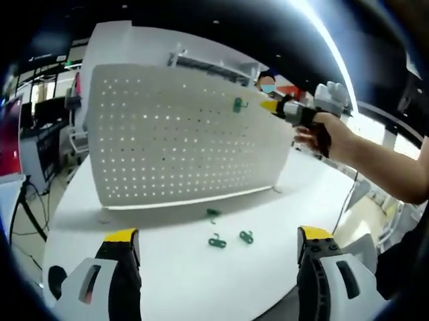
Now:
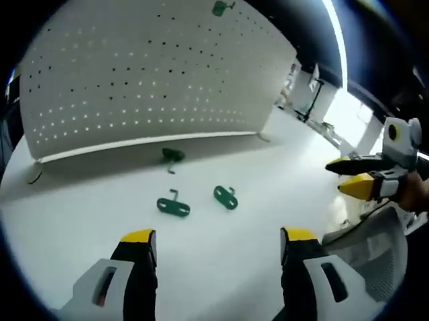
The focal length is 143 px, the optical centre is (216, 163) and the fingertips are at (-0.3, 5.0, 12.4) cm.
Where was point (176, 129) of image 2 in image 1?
[214, 193]
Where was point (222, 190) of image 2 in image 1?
[244, 233]
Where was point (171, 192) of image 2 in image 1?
[214, 235]
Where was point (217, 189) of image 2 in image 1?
[241, 233]
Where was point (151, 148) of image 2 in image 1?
[198, 208]
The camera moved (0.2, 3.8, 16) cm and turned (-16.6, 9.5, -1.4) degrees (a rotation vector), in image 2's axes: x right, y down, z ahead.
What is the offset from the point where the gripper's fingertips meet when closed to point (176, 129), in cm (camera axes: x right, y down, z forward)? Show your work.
In image 1: (214, 193)
Lens distortion: too large to triangulate
Depth by eye ≈ 30.7 cm
Right of the camera ≈ -9.1 cm
Down from the camera ≈ -7.7 cm
From the fingertips = (right, down, depth) - fingertips = (-9.1, -7.7, 30.7) - (-0.3, 5.0, 12.4) = (-8.8, -12.7, 18.3) cm
If I closed now, would that point be between the fingertips? no
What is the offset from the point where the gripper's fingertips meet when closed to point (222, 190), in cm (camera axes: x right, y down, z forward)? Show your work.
In image 1: (244, 233)
Lens distortion: small
Without the rotation = (244, 233) rotated by (16.6, -9.5, 1.4) degrees = (217, 186)
Parallax in x = 217 - 222 = -5 px, too small to triangulate
Depth by eye ≈ 21.7 cm
Right of the camera ≈ 0.8 cm
Down from the camera ≈ 4.2 cm
From the fingertips = (right, down, depth) - fingertips = (0.8, 4.2, 21.7) - (-0.3, 5.0, 12.4) = (1.1, -0.8, 9.3) cm
If I closed now, would that point be between the fingertips? no
